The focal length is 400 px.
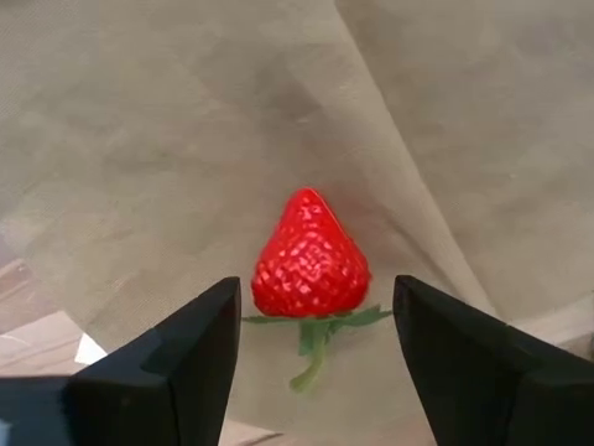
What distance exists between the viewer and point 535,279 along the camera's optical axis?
0.454ft

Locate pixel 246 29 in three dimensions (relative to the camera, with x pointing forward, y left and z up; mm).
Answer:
(90, 11, 44)

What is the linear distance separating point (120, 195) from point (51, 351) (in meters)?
0.078

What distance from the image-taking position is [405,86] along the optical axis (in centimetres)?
9.7

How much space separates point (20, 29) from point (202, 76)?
42 mm

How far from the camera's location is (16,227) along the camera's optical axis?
120 mm

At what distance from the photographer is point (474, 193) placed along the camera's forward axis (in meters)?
0.122

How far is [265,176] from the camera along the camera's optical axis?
104mm

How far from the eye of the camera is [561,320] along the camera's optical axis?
14.6 cm

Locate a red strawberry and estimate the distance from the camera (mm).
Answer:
[309, 260], 97 mm

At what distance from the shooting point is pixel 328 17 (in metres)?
0.090

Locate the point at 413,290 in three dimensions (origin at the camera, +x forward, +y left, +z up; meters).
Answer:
(0.094, -0.027, -0.016)

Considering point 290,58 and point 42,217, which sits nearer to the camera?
point 290,58

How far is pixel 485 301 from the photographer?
0.467 feet

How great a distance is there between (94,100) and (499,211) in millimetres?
118

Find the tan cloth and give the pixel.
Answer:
(129,149)

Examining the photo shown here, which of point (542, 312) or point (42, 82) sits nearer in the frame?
point (42, 82)

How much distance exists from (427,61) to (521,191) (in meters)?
0.054

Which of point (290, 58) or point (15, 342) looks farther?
point (15, 342)
